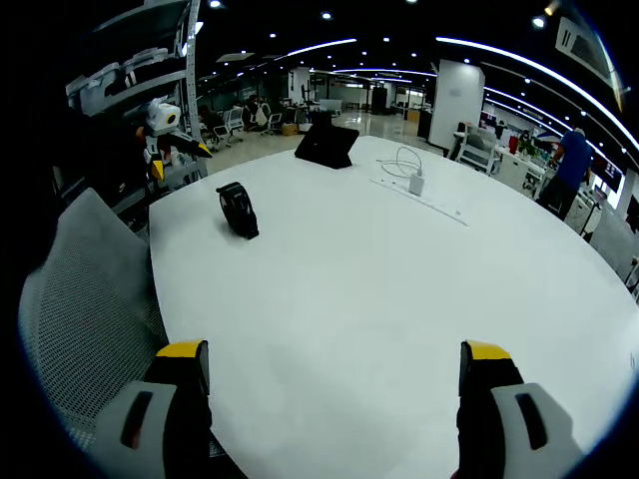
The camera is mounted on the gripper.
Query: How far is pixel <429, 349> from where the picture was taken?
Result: Approximately 21.5 cm
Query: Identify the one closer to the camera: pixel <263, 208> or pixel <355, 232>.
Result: Pixel <355, 232>
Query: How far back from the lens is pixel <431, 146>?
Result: Approximately 441.6 cm
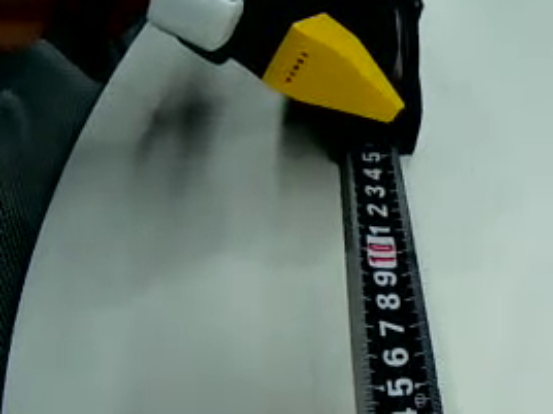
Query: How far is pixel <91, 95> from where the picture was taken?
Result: Approximately 33.8 cm
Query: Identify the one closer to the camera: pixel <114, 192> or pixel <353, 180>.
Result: Pixel <353, 180>
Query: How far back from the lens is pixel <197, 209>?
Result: Approximately 20.8 cm
